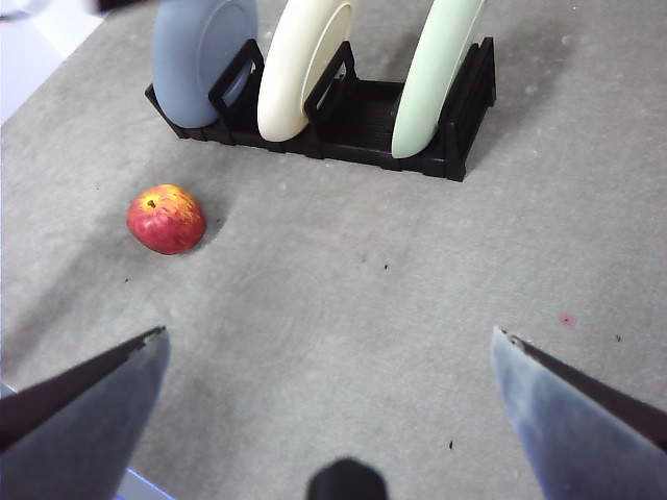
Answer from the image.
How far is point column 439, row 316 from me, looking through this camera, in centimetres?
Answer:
40.6 cm
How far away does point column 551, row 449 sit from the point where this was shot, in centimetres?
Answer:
8.6 cm
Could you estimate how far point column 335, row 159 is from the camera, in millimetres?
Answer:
538 mm
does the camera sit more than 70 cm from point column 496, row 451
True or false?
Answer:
False
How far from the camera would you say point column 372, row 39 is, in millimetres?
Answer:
639 mm
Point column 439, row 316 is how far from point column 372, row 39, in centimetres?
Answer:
41.6 cm
